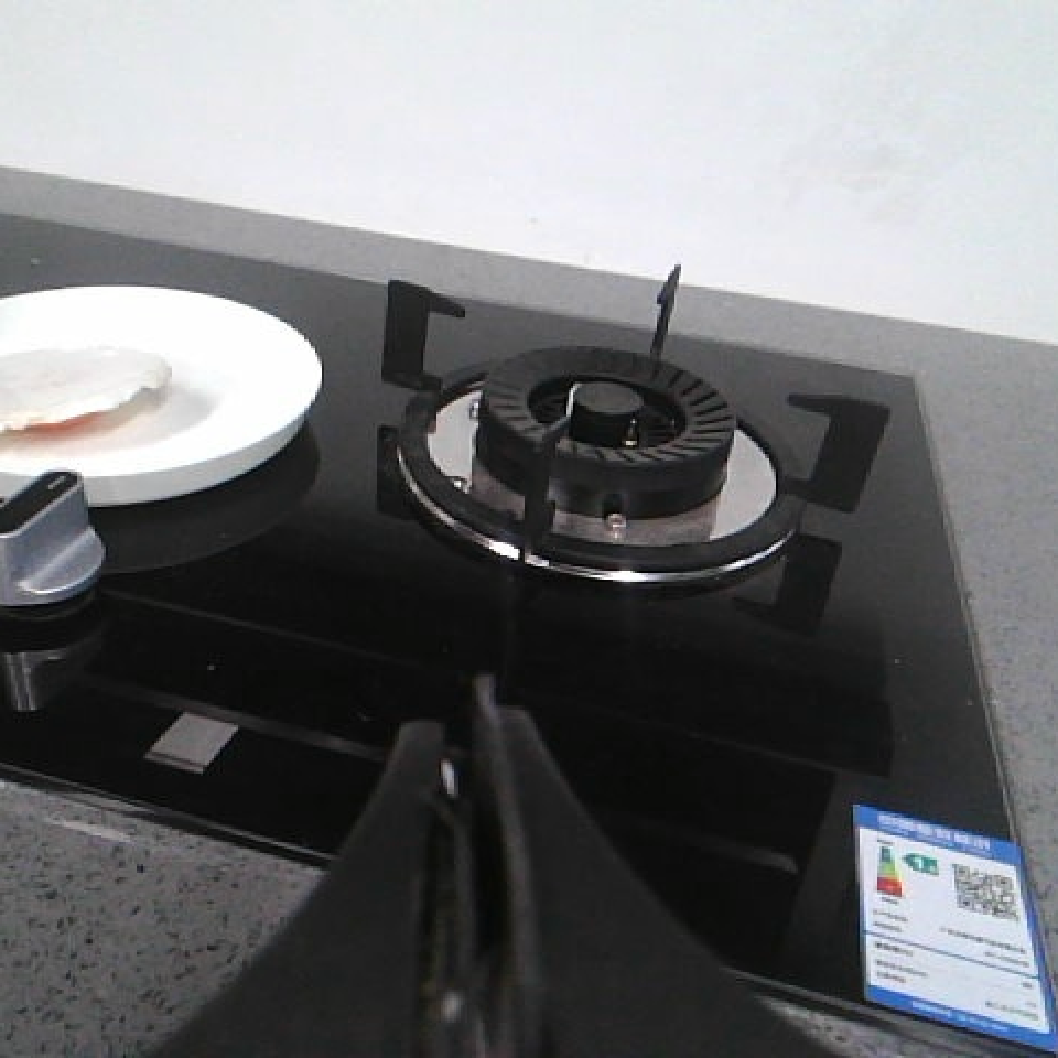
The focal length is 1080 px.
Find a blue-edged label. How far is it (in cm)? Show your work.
Location: (951, 953)
Opposite edges: (863, 934), (1033, 924)
Span in the image = √((1033 - 863)² + (934 - 924)²) = 170 px
Physical span ≈ 4.8 cm
Depth = focal length · physical span / span in the image = 1080 · 4.8 / 170 = 30.5 cm
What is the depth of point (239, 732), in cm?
32.9
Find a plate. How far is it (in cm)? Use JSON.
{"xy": [245, 375], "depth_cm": 51.2}
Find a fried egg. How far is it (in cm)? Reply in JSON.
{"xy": [45, 386], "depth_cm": 45.9}
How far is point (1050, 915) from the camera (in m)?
0.304
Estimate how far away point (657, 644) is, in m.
0.380
